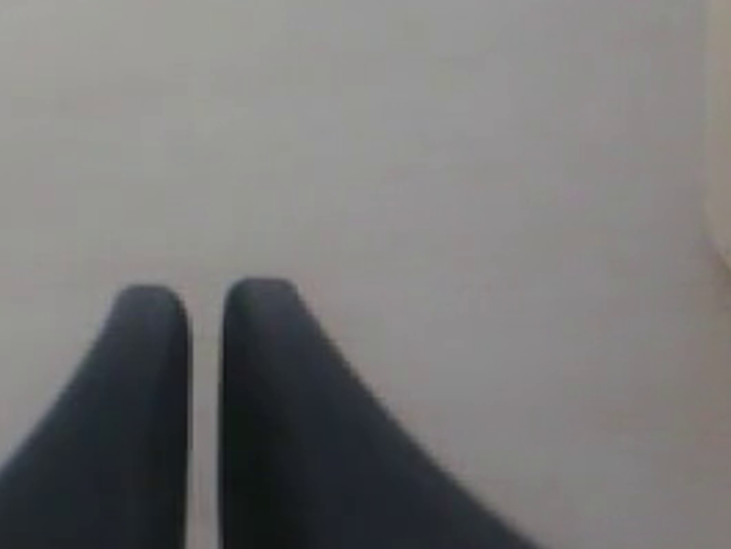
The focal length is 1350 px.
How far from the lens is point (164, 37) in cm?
54.9

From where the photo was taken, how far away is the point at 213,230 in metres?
0.45

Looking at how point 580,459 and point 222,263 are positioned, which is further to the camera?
point 222,263

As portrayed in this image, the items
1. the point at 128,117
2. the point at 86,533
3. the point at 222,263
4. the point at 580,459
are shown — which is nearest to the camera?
the point at 86,533

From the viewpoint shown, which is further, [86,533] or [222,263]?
[222,263]

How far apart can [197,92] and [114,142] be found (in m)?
0.04

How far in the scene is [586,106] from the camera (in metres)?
0.49

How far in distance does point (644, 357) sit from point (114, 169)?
194mm

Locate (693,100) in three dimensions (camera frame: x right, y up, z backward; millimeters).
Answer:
(115, 62, -492)

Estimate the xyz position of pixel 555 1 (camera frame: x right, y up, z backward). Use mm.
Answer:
(77, 110, -553)

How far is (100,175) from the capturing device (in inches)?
18.82

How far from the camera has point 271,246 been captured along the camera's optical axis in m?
0.44

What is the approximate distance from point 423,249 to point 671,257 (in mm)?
74

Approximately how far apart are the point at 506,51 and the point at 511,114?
0.05 m

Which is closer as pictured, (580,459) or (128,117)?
(580,459)

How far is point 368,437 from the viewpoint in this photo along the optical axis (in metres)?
0.10

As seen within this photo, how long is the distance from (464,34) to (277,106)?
0.09 m

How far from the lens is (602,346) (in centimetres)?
40.2

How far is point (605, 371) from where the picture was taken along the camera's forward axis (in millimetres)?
395

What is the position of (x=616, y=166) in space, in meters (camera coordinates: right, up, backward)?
(0.083, 0.036, -0.466)

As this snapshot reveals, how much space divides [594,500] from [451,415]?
44 millimetres

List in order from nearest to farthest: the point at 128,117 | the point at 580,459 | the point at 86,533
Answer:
the point at 86,533, the point at 580,459, the point at 128,117

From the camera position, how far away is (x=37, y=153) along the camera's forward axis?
49.1 centimetres
